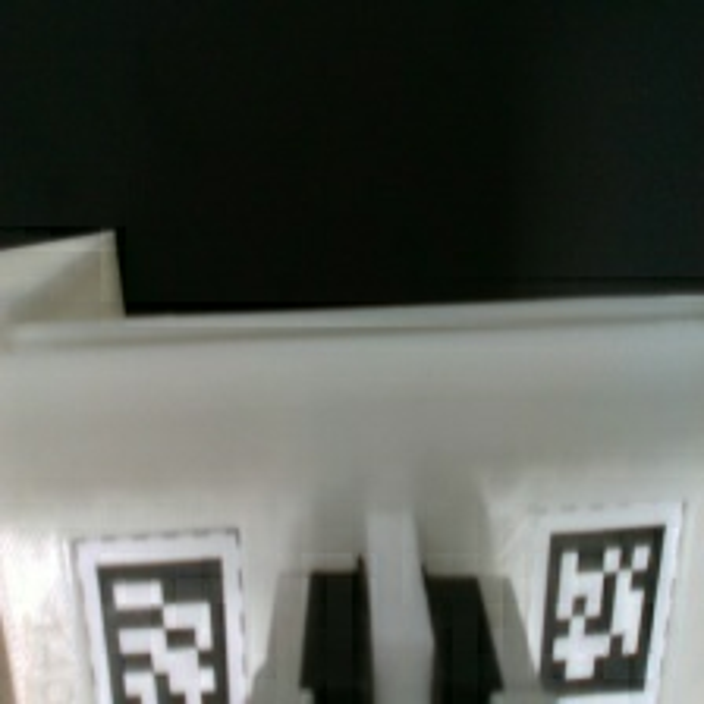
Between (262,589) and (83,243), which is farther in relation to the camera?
(83,243)

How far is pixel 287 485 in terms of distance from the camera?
0.08 m

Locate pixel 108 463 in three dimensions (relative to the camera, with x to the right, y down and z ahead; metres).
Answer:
(-0.039, 0.010, 0.078)

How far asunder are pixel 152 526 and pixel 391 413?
0.131ft

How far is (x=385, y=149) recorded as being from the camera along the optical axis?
0.13m

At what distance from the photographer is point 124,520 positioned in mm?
80

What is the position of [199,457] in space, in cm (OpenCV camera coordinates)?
(-2.5, 1.0, 7.8)

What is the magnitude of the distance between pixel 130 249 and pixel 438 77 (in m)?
0.08

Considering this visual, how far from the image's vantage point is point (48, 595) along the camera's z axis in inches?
3.23

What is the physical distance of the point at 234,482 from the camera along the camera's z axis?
79 millimetres

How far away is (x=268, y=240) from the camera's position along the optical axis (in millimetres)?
133

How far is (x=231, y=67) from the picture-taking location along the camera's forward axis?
125 millimetres

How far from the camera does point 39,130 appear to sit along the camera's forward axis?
123mm

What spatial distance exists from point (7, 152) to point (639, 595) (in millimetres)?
150

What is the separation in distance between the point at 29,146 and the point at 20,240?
1.4 cm

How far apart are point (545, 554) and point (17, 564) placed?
0.286 feet

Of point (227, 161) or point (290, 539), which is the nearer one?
point (290, 539)

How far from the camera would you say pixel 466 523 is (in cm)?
8.3

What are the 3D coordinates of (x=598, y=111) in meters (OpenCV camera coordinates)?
(0.066, -0.036, 0.136)

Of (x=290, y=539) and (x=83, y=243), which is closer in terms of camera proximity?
(x=290, y=539)
